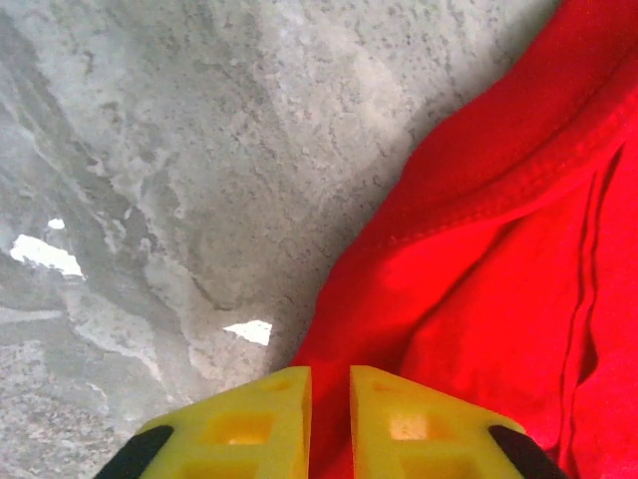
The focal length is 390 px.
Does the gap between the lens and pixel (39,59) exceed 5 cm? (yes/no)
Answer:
Yes
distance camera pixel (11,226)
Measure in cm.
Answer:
7.7
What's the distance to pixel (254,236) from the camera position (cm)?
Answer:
9.4
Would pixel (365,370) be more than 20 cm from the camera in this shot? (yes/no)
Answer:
No
